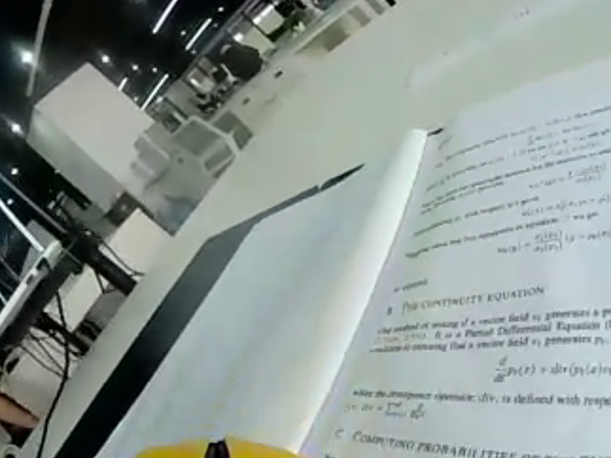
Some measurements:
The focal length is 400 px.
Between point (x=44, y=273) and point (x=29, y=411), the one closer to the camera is point (x=44, y=273).
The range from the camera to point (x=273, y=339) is 0.18 m.
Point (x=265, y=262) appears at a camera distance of 0.26 m.
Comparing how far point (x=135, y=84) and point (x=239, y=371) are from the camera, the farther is point (x=135, y=84).
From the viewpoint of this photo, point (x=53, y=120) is 3.75 m away.
